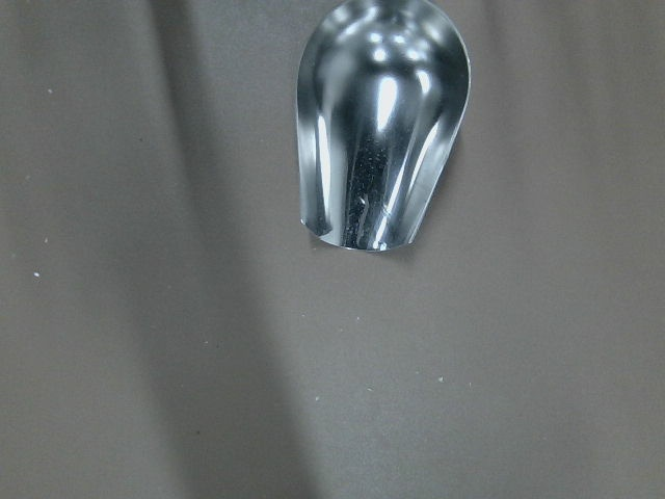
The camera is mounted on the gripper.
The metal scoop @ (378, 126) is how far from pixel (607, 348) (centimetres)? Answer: 20.7 cm
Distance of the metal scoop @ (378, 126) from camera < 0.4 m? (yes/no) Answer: yes
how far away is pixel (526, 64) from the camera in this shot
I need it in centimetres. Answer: 29.9 cm
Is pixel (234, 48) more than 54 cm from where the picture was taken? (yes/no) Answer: no
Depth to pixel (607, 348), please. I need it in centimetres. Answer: 31.3 cm
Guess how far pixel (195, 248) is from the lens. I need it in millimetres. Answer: 311 mm
